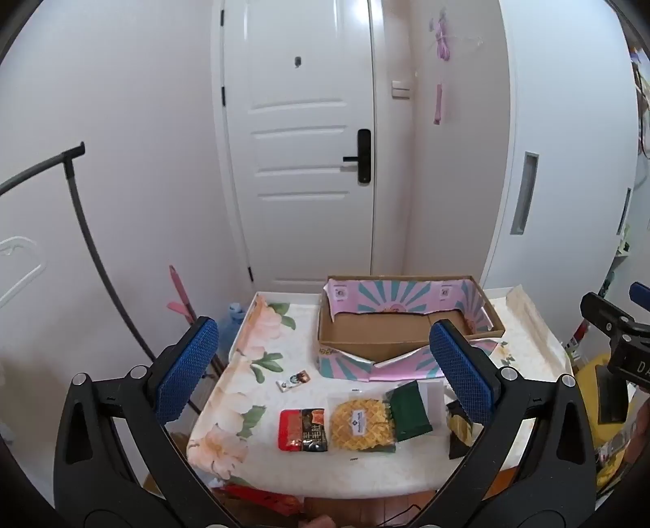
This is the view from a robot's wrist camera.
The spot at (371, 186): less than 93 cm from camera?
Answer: no
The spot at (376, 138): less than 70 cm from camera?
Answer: no
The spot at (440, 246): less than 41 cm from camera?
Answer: no
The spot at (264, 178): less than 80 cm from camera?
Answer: no
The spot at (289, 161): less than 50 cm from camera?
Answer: no
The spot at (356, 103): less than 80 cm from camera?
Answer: no
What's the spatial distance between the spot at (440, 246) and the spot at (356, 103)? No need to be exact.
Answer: approximately 76 cm
